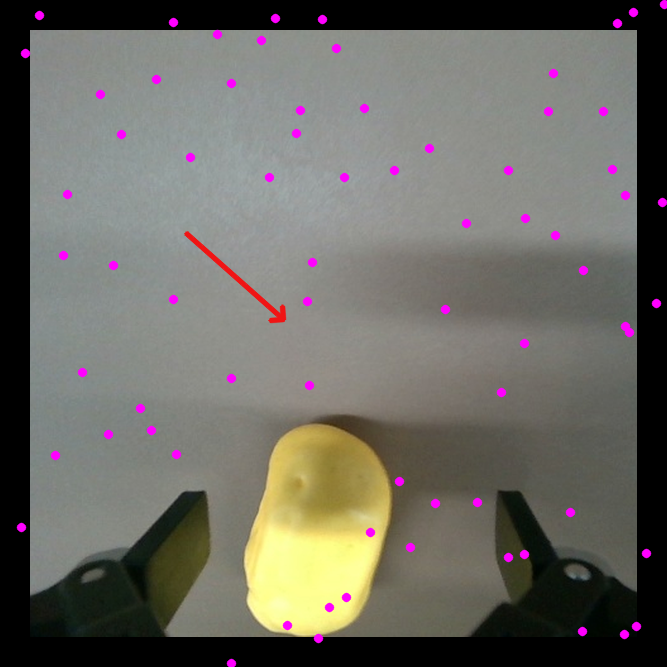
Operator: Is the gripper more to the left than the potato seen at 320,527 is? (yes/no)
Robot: no
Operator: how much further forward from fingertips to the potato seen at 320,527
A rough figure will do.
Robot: 2 centimeters
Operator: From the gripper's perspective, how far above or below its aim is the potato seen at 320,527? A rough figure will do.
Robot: 1 centimeter down
